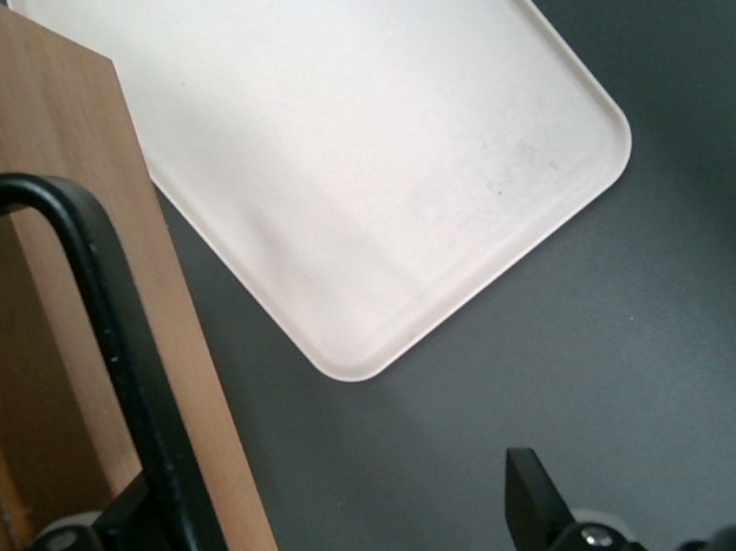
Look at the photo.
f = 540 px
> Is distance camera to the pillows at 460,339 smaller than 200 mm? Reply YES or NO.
This photo doesn't show any pillows.
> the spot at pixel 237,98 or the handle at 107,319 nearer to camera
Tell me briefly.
That's the handle at 107,319.
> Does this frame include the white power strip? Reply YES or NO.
NO
